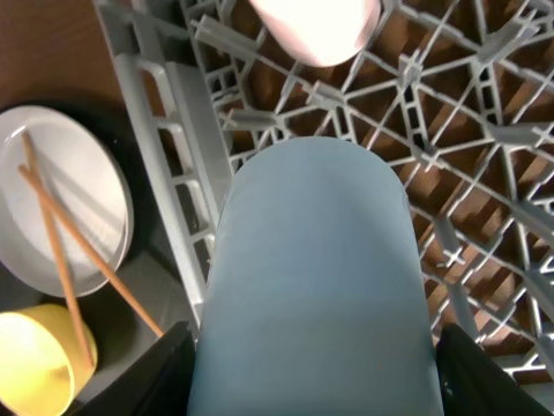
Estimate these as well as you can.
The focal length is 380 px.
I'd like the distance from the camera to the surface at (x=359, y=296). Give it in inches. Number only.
3.2
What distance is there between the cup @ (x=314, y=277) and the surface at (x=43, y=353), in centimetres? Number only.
47.6
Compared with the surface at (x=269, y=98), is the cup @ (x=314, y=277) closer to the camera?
yes
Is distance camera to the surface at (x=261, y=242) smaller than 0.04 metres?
no
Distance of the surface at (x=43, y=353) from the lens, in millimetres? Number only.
443
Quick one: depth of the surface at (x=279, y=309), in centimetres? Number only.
7.9
